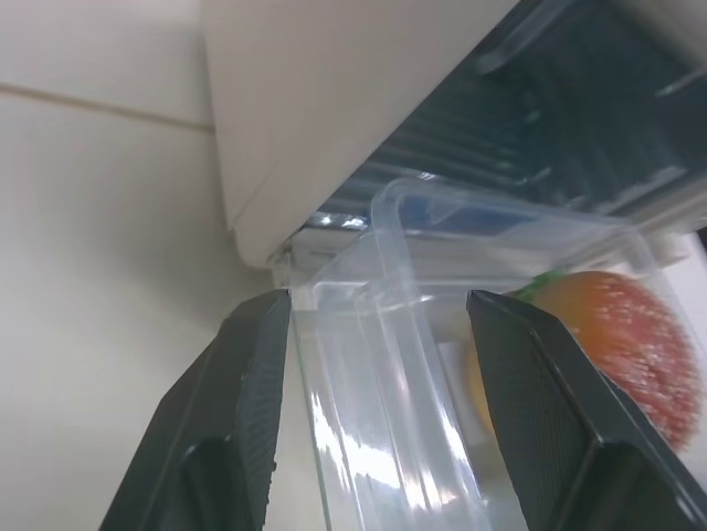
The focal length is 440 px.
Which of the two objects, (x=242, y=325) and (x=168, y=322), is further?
(x=168, y=322)

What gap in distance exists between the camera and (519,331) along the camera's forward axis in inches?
2.98

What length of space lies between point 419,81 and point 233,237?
117 mm

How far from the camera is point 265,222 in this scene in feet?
0.52

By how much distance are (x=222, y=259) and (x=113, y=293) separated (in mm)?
43

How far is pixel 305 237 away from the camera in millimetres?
178

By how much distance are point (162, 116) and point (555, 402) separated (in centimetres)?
20.9

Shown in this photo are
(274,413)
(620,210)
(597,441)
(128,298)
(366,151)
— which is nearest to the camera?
(597,441)

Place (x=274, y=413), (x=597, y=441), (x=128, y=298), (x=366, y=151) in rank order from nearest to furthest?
(x=597, y=441) < (x=274, y=413) < (x=366, y=151) < (x=128, y=298)

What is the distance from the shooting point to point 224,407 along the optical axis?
0.06 m

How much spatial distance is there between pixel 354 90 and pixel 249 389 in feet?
0.25

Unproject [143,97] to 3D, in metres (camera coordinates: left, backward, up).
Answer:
(0.101, -0.206, 0.081)

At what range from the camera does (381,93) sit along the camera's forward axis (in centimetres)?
10.3

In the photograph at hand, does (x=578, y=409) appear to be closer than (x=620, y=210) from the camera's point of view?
Yes

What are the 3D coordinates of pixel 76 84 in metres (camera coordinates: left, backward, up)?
(0.125, -0.194, 0.082)

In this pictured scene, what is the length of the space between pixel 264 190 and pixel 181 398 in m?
0.10

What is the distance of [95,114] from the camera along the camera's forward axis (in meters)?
0.19

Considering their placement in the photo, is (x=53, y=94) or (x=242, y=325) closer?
(x=242, y=325)

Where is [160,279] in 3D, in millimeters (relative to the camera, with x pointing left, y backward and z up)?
(76, -170, -5)

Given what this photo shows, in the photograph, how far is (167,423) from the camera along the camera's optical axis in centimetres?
6.1

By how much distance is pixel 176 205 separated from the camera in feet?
0.62

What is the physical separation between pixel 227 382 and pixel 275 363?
1.9 centimetres

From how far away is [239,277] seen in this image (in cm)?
18.4
